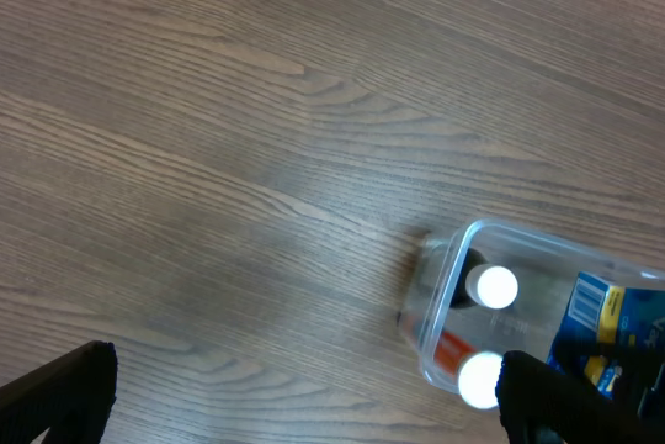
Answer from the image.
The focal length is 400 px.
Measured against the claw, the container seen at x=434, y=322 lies right.
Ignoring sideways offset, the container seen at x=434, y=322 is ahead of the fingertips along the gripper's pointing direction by 0.161 meters.
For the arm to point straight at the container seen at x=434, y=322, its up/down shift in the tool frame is 0.123 meters down.
